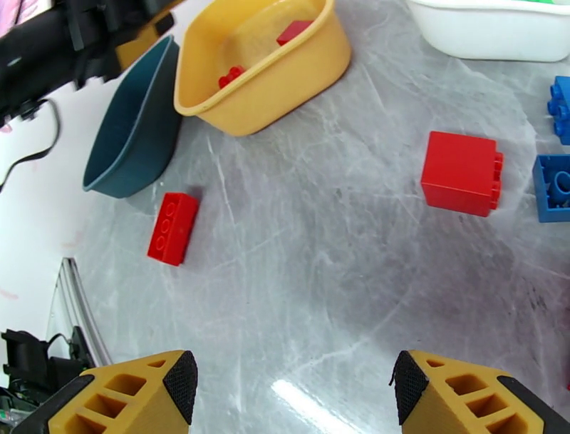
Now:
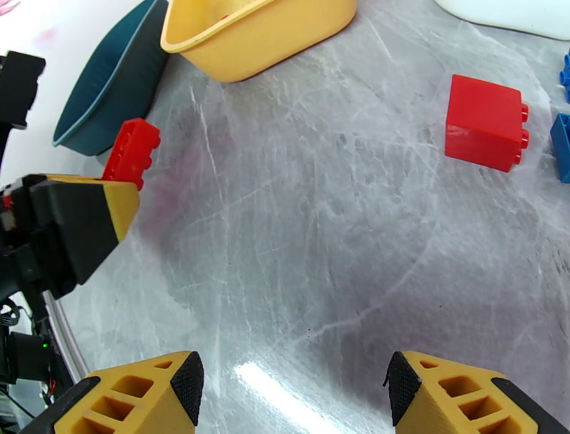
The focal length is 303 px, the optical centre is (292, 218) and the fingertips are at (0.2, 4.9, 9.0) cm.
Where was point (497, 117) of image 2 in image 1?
[469, 172]
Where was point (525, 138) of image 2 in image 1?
[496, 189]
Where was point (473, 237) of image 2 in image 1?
[450, 280]
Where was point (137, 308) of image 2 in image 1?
[171, 338]
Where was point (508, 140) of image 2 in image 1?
[477, 195]
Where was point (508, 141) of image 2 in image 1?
[478, 195]
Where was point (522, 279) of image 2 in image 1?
[496, 316]
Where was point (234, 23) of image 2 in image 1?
[238, 89]
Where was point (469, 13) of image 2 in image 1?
[458, 51]
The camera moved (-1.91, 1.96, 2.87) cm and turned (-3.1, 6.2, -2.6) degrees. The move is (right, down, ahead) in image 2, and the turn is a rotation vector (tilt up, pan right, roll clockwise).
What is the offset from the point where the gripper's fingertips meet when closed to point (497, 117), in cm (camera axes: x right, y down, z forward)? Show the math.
In image 1: (469, 172)
Lens distortion: too large to triangulate
Depth by eye ≈ 10.4 cm
Right of the camera ≈ 9.2 cm
Down from the camera ≈ -4.5 cm
From the fingertips = (right, down, depth) − fingertips = (9.2, -4.5, 10.4) − (0.2, 4.9, 9.0) = (9.0, -9.4, 1.4) cm
If I closed now, would that point be between the fingertips? no
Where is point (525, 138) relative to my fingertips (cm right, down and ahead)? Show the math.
In image 1: (496, 189)
Lens distortion: too large to triangulate
Depth by eye ≈ 10.0 cm
Right of the camera ≈ 10.7 cm
Down from the camera ≈ -3.6 cm
From the fingertips = (right, down, depth) − fingertips = (10.7, -3.6, 10.0) − (0.2, 4.9, 9.0) = (10.5, -8.5, 1.0) cm
If I closed now, would that point be between the fingertips? no
